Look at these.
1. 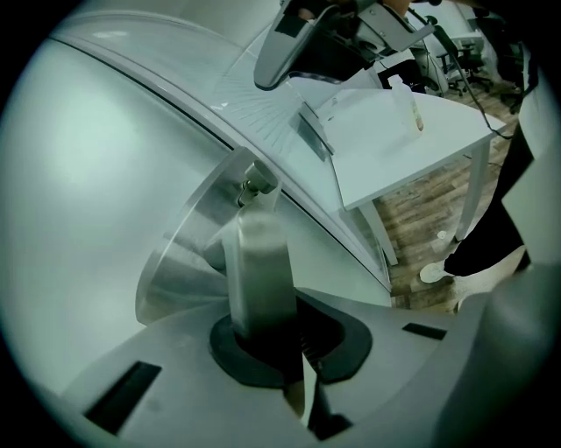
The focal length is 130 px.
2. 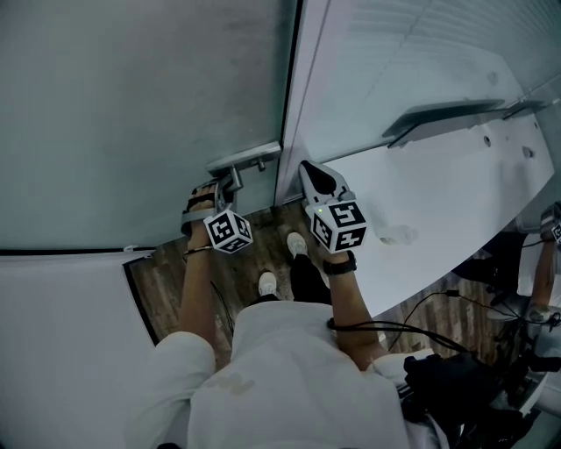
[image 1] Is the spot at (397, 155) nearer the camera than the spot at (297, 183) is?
no
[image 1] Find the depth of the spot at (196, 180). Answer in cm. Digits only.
13
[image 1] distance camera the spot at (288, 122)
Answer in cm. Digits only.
47
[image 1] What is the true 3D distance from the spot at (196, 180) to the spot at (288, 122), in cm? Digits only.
52
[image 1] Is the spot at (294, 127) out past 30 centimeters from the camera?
yes
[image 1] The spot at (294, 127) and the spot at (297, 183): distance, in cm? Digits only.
44
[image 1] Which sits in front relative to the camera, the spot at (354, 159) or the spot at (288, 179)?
spot at (288, 179)
